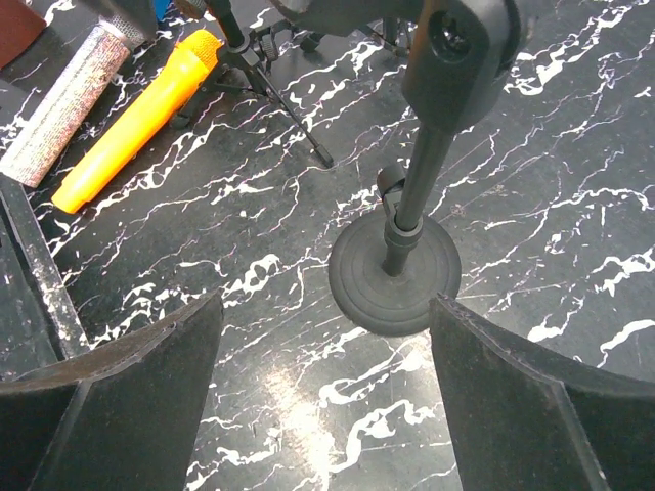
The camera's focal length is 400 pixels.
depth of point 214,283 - 38.5cm
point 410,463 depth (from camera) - 32.5cm
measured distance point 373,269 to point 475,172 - 13.4cm
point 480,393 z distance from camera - 9.9cm
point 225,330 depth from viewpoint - 37.3cm
